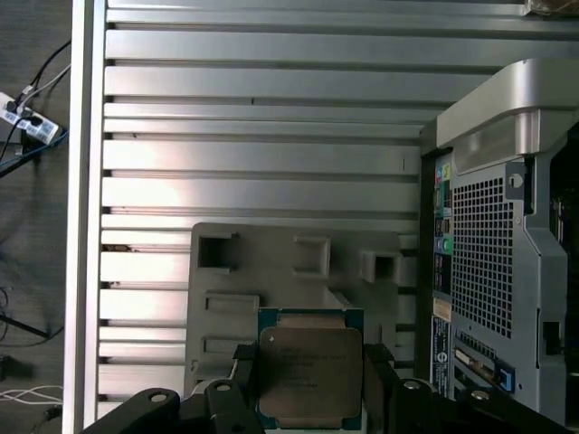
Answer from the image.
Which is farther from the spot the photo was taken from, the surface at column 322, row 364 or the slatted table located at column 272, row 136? the slatted table located at column 272, row 136
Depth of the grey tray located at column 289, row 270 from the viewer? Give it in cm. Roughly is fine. about 37 centimeters
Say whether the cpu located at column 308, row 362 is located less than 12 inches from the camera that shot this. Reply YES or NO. YES
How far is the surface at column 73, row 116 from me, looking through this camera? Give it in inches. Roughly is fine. about 15 inches
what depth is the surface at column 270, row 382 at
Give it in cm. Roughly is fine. about 14 centimeters
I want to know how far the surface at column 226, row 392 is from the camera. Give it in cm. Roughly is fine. about 10 centimeters
